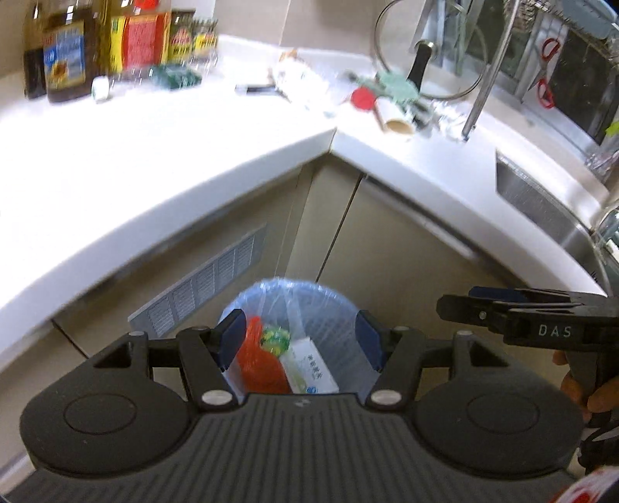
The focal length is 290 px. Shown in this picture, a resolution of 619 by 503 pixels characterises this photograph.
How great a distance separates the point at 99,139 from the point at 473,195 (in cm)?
45.0

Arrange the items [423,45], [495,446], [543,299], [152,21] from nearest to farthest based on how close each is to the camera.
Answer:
[495,446] < [543,299] < [152,21] < [423,45]

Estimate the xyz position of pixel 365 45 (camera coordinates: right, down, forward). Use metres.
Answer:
(0.187, -0.584, 0.676)

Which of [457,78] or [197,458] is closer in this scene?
[197,458]

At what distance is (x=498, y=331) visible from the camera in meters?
0.145

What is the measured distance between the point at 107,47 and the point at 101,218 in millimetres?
386

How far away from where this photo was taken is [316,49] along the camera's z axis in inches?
21.34

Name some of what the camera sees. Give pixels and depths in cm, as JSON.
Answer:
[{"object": "paper roll", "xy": [392, 113], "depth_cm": 38.5}, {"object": "steel sink", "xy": [542, 202], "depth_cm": 57.3}, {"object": "green wrapper", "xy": [275, 337], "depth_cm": 48.4}, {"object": "red plastic bag", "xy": [259, 368], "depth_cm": 43.7}, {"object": "vent grille", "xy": [201, 285], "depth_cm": 34.9}, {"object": "white bin", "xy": [294, 287], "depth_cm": 46.8}]

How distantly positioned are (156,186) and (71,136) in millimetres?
171

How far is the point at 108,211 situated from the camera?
172mm

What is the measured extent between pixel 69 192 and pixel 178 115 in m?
0.169

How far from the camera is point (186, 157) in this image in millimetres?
236

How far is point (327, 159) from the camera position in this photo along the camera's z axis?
41.6cm

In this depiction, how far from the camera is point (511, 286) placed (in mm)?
317

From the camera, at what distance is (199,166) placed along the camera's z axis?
0.230m

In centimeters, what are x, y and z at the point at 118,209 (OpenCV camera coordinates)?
(-13.1, -2.5, 17.6)

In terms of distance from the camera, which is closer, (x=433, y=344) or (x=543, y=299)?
(x=433, y=344)

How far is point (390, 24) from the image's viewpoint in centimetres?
67.1
